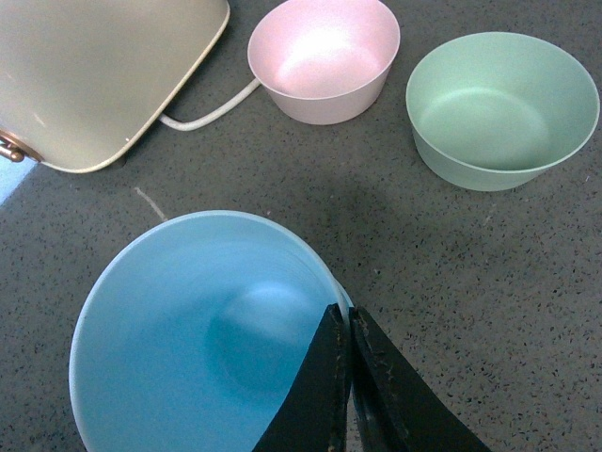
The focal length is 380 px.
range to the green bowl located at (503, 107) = 28.3 cm
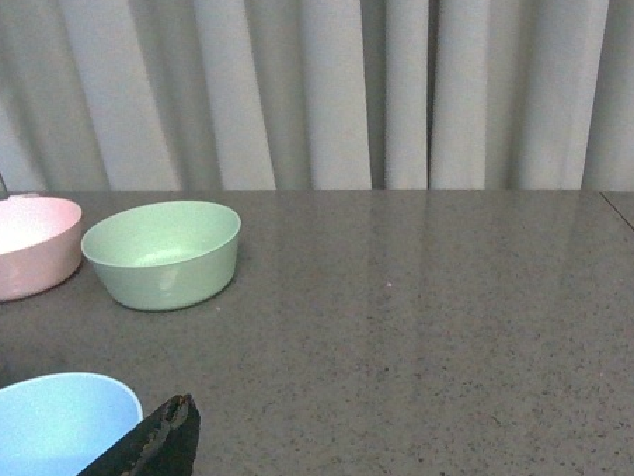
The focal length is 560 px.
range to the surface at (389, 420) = 30.4 cm
